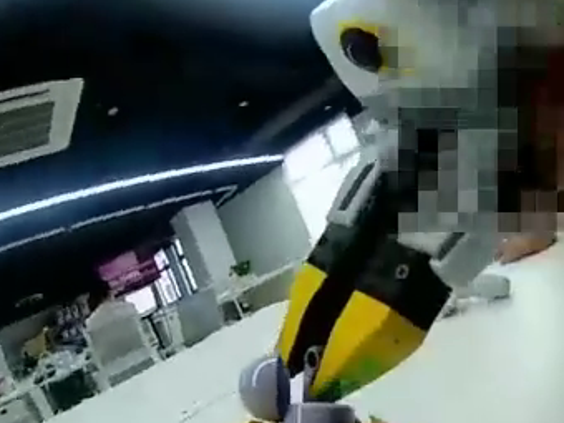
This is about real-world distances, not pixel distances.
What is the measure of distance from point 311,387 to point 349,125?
5.269 metres

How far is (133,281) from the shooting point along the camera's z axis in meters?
3.074

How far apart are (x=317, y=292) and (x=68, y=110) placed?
2699mm

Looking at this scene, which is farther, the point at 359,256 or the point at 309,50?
the point at 309,50

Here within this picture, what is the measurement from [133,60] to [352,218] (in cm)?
274.8

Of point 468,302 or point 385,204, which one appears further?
point 468,302

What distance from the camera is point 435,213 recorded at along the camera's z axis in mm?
117

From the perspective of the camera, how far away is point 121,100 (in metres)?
2.705

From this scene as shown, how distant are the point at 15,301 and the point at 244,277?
13.769ft

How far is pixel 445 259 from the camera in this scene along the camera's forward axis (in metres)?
0.111

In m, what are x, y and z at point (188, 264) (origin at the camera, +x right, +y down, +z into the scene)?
(-1.692, 0.916, 6.069)

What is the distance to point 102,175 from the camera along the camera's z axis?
3.653 m

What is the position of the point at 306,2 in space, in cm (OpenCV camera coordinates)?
(15.4, -176.4, 254.8)

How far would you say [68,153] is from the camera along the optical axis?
290.2 centimetres

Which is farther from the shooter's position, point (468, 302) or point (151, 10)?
point (151, 10)

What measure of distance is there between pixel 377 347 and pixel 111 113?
3240mm

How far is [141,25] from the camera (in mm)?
2048

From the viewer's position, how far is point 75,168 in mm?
3202

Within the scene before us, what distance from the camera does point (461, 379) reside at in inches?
10.22

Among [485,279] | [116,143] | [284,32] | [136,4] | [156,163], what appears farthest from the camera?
[156,163]

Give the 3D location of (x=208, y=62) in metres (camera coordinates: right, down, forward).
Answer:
(-0.664, -1.328, 2.848)

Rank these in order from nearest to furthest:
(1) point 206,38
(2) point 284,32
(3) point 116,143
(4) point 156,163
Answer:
(1) point 206,38 < (2) point 284,32 < (3) point 116,143 < (4) point 156,163

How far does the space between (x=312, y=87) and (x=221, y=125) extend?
1.196 metres
